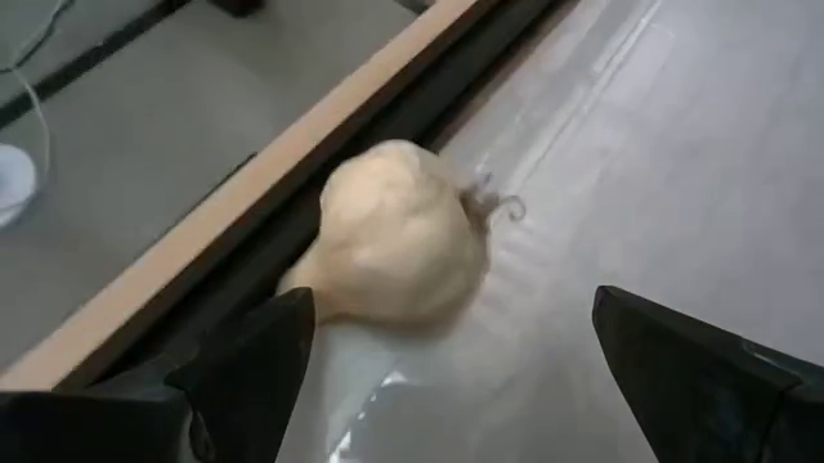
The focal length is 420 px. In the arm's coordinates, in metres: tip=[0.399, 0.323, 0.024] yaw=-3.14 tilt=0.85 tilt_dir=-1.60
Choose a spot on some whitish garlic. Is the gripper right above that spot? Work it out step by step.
Whitish garlic: at (392, 238)
Going straight down, the gripper lands at: (454, 308)
Gap right in the picture ≈ -0.016 m
Gap up in the picture ≈ 0.006 m
Picture right, in the arm's axes = (cos(yaw), sin(yaw)) = (cos(-3.14), sin(-3.14)) = (-1.000, -0.002)
Picture up, in the arm's axes = (-sin(yaw), cos(yaw)) = (0.002, -1.000)
Move = gap right · picture right + gap up · picture up = -0.016 · (-1.000, -0.002) + 0.006 · (0.002, -1.000) = (0.016, -0.006) m
Target = tip + move = (0.399, 0.323) + (0.016, -0.006) = (0.415, 0.317) m
Length of the move = √(0.016² + (-0.006)²) = 0.017 m
Lined up (within 0.02 m)? 0.017 < 0.02, so yes
